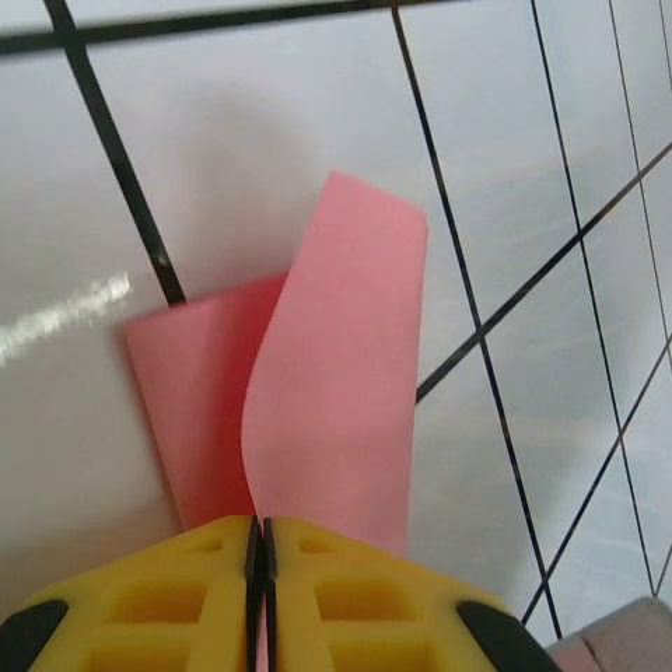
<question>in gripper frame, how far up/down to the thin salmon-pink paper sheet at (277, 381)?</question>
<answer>up by 0.021 m</answer>
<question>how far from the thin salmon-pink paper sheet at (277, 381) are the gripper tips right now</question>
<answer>approx. 0.027 m</answer>
